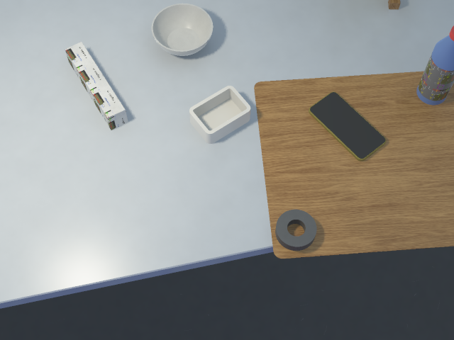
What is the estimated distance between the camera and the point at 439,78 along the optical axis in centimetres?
126.7

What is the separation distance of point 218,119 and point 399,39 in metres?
0.420

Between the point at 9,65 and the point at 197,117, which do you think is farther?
the point at 9,65

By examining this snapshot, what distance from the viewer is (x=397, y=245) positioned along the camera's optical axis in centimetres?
120.1

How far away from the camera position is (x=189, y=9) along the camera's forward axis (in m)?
1.406

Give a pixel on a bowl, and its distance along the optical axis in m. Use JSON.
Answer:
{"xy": [182, 29], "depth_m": 1.421}

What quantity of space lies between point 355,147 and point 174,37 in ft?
1.428

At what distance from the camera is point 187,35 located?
4.643 ft

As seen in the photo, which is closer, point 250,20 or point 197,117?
point 197,117

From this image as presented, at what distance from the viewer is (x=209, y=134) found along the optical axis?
1267mm

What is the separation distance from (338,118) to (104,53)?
48.6cm

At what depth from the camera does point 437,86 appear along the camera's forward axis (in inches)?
50.67

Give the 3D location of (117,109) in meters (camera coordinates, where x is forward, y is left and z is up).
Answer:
(1.281, 0.203, 0.112)

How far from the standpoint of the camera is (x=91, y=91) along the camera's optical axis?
1.300 m

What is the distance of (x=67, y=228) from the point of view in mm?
1215

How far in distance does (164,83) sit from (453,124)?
0.565 meters

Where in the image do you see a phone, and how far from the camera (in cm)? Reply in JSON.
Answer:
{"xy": [347, 126], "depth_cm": 130.6}

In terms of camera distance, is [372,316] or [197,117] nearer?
[197,117]

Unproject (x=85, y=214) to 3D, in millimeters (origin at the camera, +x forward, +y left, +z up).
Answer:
(1228, 252, -80)
